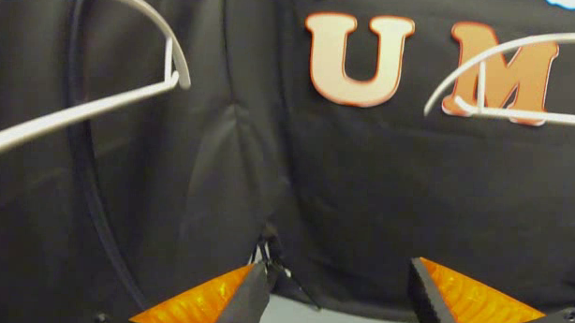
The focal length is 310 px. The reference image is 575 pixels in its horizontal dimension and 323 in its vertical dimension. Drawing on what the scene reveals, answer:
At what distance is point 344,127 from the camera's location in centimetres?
99.7

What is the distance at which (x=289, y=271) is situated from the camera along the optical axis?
4.385 ft

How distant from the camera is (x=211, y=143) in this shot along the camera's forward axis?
39.56 inches

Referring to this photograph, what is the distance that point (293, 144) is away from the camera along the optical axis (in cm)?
113.5

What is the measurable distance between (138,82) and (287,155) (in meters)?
0.653

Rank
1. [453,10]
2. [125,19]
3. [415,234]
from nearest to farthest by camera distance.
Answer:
[125,19]
[453,10]
[415,234]

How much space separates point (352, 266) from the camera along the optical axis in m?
1.236

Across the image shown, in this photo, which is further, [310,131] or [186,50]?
[310,131]

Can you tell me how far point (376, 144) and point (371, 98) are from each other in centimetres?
17.8

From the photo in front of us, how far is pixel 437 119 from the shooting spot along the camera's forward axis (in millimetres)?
852

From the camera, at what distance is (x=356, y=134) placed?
0.984 meters

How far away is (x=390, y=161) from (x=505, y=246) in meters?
0.607

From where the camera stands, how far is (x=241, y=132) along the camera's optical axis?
3.556ft

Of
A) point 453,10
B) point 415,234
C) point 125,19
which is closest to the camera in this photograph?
point 125,19

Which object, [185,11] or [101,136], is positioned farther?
[185,11]

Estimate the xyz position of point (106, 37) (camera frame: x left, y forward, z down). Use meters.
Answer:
(0.440, 0.549, -0.303)

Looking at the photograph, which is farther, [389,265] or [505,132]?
[389,265]

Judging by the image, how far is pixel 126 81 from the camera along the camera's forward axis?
0.647m

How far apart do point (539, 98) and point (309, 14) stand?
2.699 feet

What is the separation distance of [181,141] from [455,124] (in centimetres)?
87.3

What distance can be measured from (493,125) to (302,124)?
668 mm

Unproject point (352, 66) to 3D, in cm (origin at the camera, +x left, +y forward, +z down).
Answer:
(-20.4, 89.9, -34.4)

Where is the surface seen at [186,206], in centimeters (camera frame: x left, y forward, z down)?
(34.0, 95.7, 17.4)
